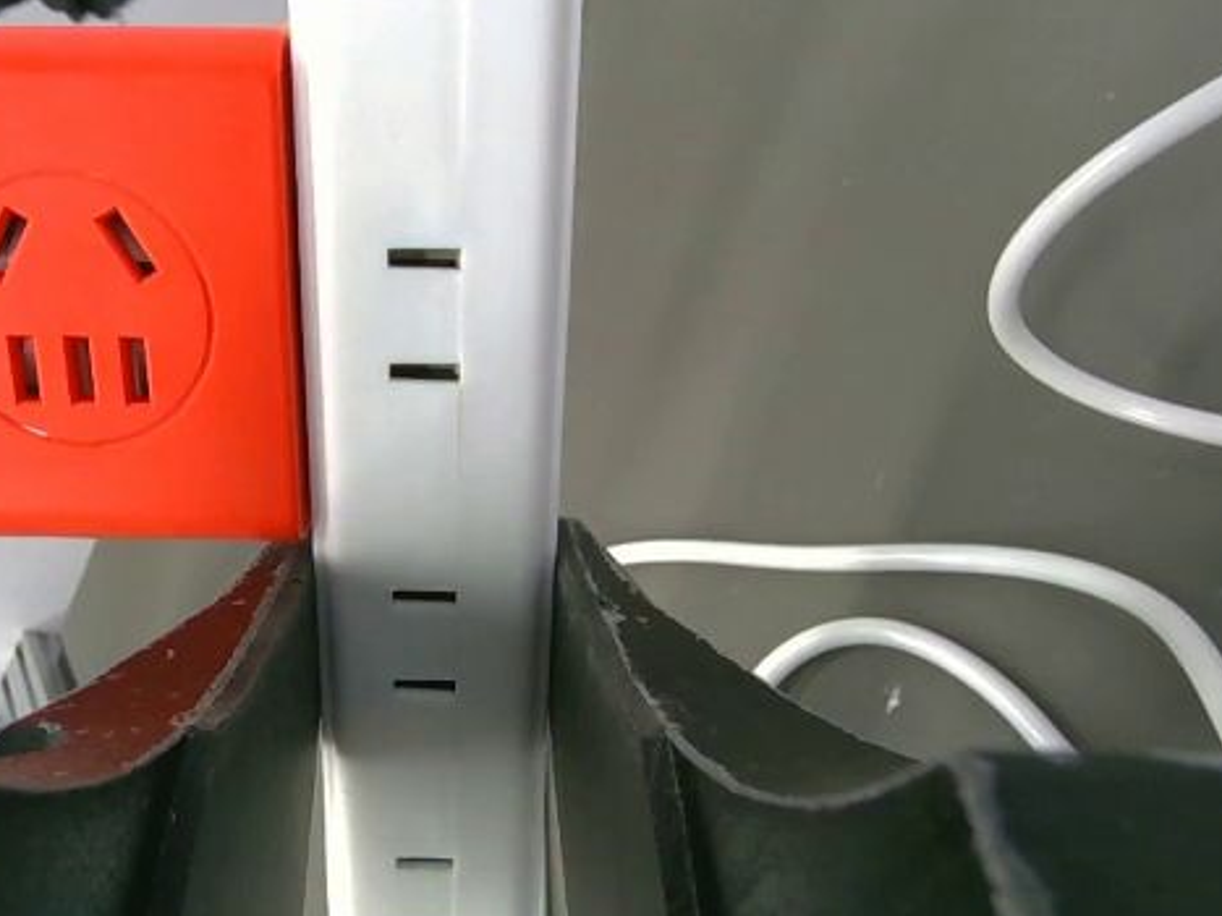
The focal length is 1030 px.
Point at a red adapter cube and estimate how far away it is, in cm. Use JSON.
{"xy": [32, 249], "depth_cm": 11.3}
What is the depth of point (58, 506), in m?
0.124
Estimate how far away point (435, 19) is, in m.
0.102
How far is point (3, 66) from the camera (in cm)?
10.7
